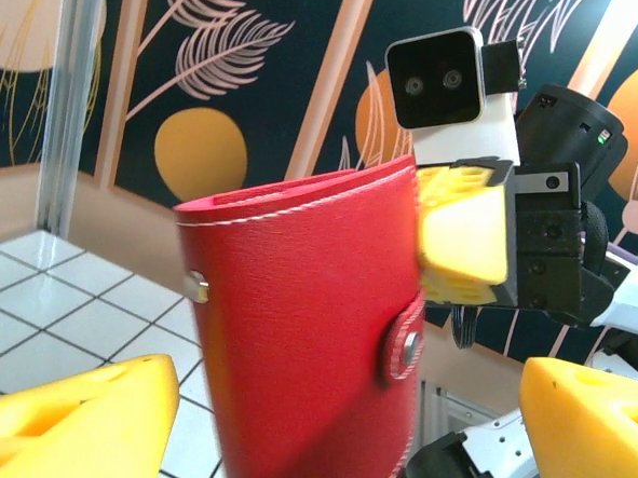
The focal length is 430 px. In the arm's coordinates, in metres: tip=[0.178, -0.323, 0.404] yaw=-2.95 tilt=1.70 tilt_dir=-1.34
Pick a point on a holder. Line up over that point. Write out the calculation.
Holder: pixel (303, 328)
Spot straight below the gripper: (322, 437)
Error right in the picture ≈ -0.013 m
Error up in the picture ≈ 0.006 m
Picture right, in the arm's axes = (cos(yaw), sin(yaw)) = (cos(-2.95), sin(-2.95)) = (-0.982, -0.190)
Picture up, in the arm's axes = (-sin(yaw), cos(yaw)) = (0.190, -0.982)
Move = error right × picture right + error up × picture up = -0.013 × (-0.982, -0.190) + 0.006 × (0.190, -0.982) = (0.014, -0.003) m
Goal = tip + move = (0.178, -0.323) + (0.014, -0.003) = (0.192, -0.326) m
Length of the move = √(0.014² + (-0.003)²) = 0.014 m
Lined up before moving (within 0.02 m)? 0.014 < 0.02, so yes
